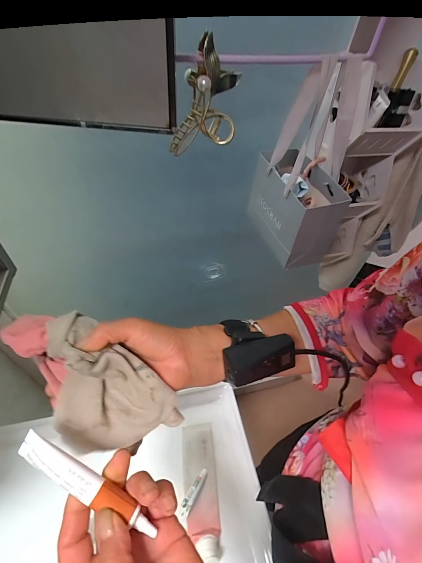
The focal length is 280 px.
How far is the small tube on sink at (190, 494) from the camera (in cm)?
44.4
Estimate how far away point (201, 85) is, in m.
0.26
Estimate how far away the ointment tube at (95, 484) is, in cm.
20.0
